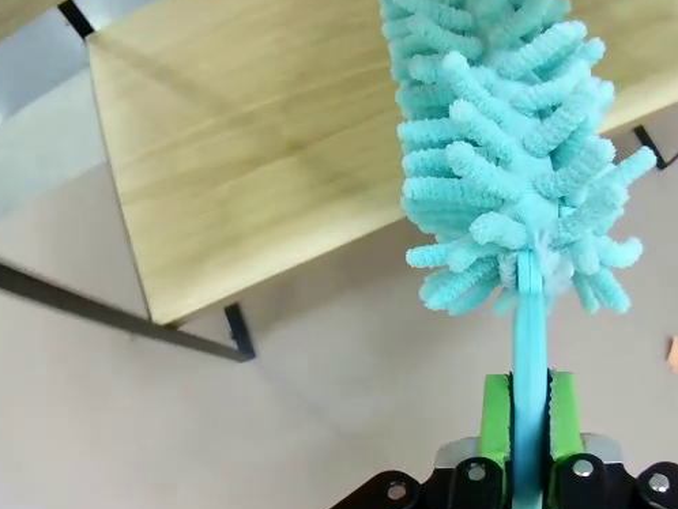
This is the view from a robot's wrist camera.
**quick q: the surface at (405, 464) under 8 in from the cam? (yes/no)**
No

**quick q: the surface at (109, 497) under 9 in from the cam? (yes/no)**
No

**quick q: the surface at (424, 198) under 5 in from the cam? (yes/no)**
No

